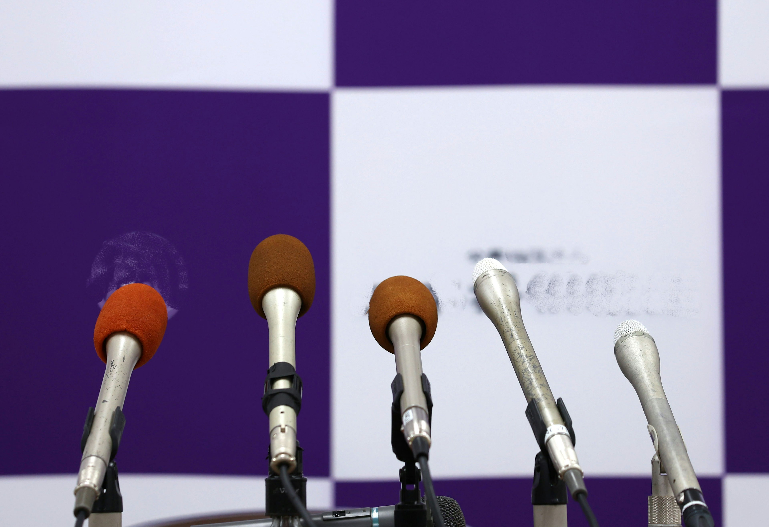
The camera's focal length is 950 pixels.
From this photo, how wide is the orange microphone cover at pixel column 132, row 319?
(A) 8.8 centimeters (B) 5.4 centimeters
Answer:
B
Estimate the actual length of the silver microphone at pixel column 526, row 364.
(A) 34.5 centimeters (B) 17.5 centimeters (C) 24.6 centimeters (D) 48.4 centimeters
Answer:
B
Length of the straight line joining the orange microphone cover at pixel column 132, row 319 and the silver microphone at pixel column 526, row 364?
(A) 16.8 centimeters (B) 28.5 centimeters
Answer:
B
